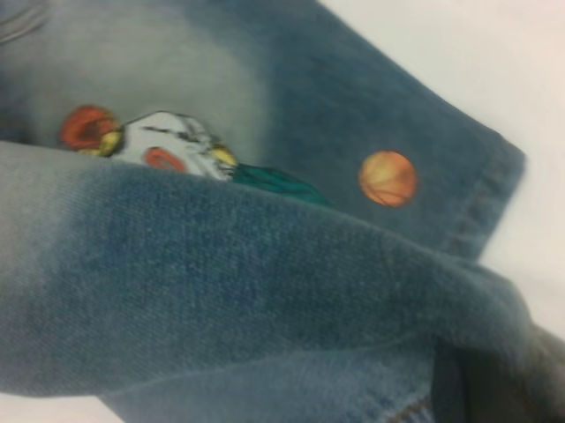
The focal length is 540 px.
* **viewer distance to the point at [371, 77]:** 300 mm.
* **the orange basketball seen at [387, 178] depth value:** 288 mm.
